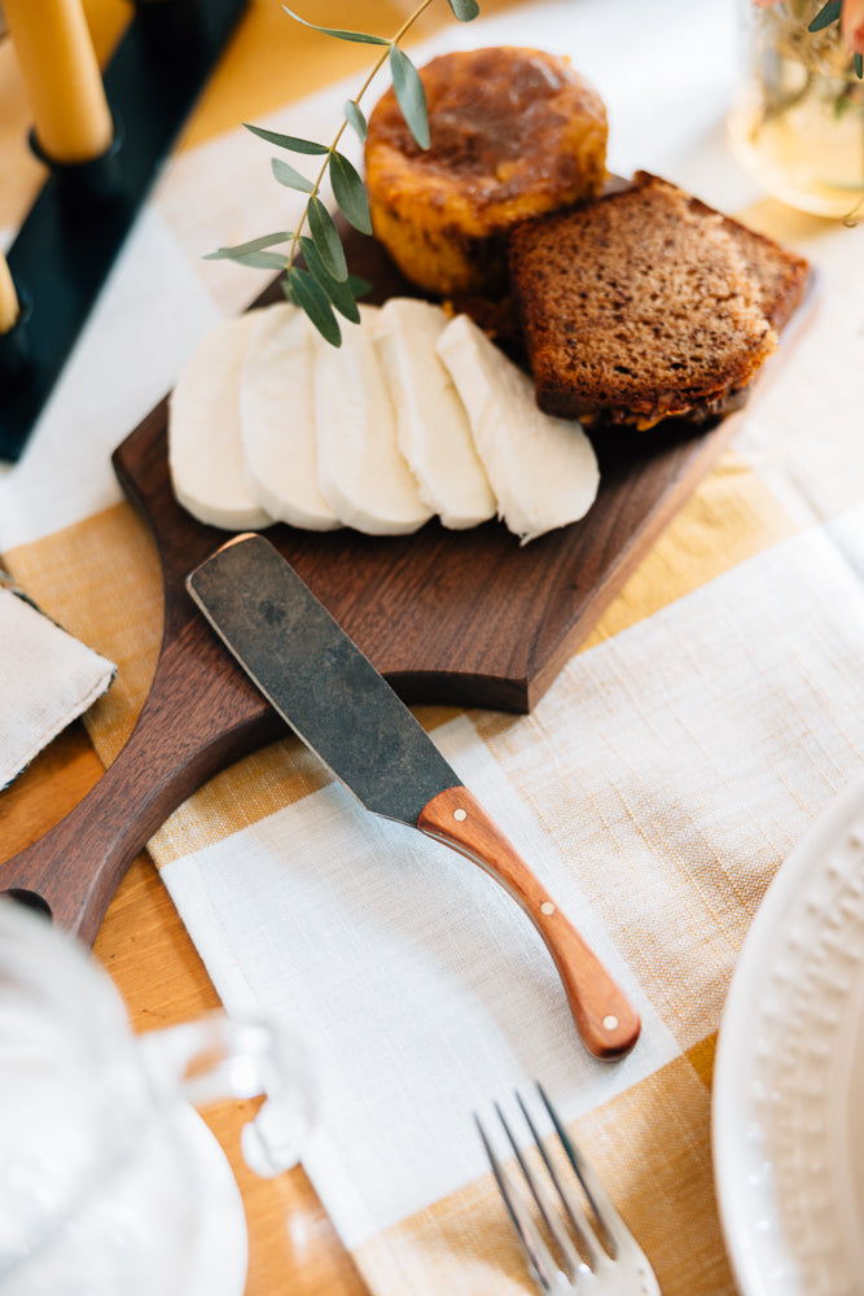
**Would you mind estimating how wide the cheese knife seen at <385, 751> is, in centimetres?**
I'd put it at 2.8 cm.

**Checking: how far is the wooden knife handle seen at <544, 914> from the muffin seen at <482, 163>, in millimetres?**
It comes to 260 mm.

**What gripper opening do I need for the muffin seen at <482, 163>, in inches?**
3.5 in, roughly.

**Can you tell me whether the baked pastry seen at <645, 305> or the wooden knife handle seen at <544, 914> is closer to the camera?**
That would be the wooden knife handle.

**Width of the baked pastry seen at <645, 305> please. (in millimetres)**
The baked pastry seen at <645, 305>: about 91 mm.

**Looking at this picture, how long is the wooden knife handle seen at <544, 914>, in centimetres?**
Best guess, 8.9 cm.

